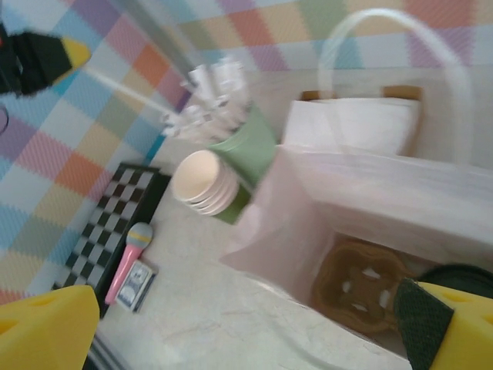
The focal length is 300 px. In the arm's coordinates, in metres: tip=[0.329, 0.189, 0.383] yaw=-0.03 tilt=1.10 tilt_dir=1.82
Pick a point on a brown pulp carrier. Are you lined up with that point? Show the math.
Brown pulp carrier: pixel (360, 284)
Spot straight below the gripper: (392, 357)
Error right in the picture ≈ -0.019 m
Error up in the picture ≈ 0.091 m
Picture right, in the arm's axes = (cos(yaw), sin(yaw)) = (cos(-0.03), sin(-0.03)) = (1.000, -0.030)
Picture up, in the arm's axes = (-sin(yaw), cos(yaw)) = (0.030, 1.000)
Move = error right × picture right + error up × picture up = -0.019 × (1.000, -0.030) + 0.091 × (0.030, 1.000) = (-0.016, 0.092) m
New position = tip + move = (0.329, 0.189) + (-0.016, 0.092) = (0.313, 0.281) m
Length of the move = √((-0.016)² + 0.092²) = 0.093 m
Lined up (within 0.02 m)? 0.093 ≥ 0.02, so no
